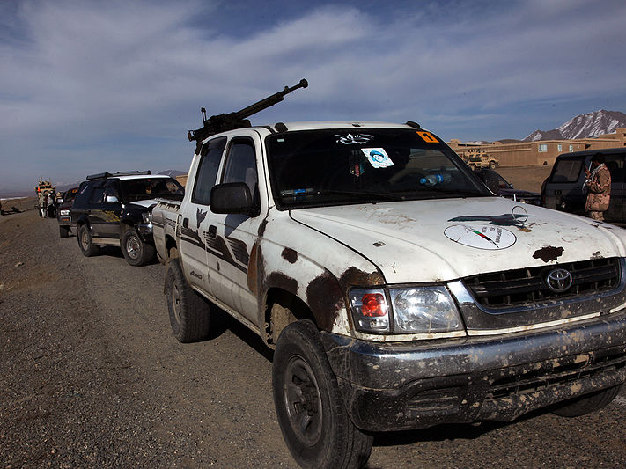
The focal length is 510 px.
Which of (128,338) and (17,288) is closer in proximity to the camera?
(128,338)

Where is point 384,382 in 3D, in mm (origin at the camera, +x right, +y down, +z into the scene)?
(302, 628, 2174)

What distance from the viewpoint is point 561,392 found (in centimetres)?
243

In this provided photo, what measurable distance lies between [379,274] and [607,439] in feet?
6.35

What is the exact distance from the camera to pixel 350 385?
227 cm

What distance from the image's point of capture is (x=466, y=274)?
2.32 m

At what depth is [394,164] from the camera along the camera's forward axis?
3.76 m

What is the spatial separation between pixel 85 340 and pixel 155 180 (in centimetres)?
671

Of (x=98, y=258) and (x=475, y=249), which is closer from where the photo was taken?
(x=475, y=249)

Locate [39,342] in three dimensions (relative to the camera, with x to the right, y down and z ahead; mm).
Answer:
(-2921, 1155, 5388)

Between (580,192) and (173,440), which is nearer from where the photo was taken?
(173,440)

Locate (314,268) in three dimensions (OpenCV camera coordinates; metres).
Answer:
(0.01, 0.17, 2.56)

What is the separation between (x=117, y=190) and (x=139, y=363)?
7.34 metres

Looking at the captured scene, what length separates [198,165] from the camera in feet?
16.1

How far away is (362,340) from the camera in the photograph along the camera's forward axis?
2.28 meters

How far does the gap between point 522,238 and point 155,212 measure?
4477 mm

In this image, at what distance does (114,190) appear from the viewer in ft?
36.7

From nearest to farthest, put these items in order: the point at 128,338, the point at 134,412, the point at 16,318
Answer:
the point at 134,412, the point at 128,338, the point at 16,318

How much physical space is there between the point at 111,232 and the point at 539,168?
34.3 metres

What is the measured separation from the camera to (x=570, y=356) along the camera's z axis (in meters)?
2.38

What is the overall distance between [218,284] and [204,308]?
987 millimetres

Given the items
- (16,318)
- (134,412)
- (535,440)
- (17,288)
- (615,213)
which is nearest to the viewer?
(535,440)

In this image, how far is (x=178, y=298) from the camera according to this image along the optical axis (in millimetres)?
5064
